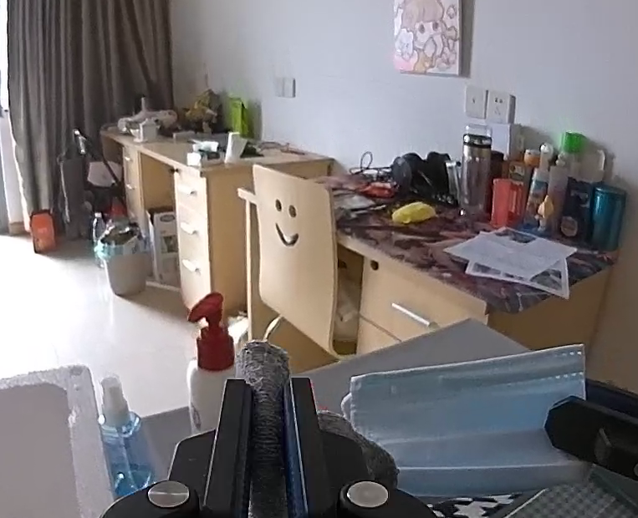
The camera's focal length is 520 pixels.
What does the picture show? A gripper holds something grey and fuzzy in a room with cluttered wooden desks along a wall.
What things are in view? There are desks, a chair, bottles, papers, a face mask, a trash bin, curtains and a wall picture.
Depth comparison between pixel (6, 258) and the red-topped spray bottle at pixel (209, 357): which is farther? Pixel (6, 258)
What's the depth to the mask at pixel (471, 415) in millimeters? 163 mm
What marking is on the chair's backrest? It has a smiley face with two eyes and a curved mouth.
